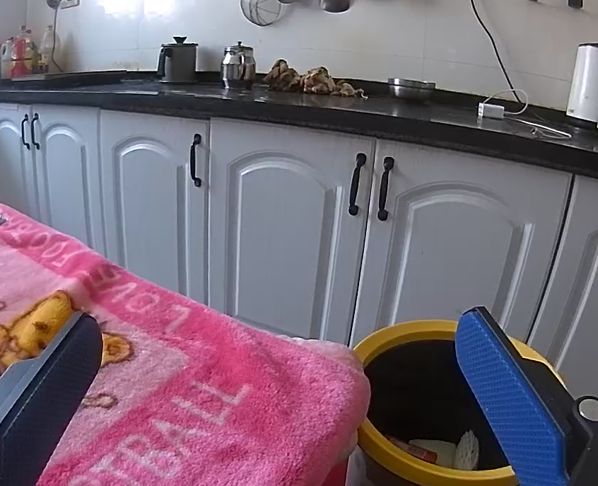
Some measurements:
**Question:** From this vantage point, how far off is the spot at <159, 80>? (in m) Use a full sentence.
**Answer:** The z-distance from the camera to the spot at <159, 80> is 1.501 m.

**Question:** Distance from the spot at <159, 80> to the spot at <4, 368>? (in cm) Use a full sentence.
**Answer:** The spot at <4, 368> and the spot at <159, 80> are 140.9 cm apart.

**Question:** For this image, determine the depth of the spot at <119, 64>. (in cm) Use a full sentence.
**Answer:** The z-distance from the camera to the spot at <119, 64> is 172.6 cm.

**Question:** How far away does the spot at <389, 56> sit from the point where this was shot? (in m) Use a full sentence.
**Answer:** The depth of the spot at <389, 56> is 1.269 m.

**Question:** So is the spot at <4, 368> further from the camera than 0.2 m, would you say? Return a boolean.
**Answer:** True

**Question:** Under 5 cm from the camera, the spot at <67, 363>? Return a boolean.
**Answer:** False

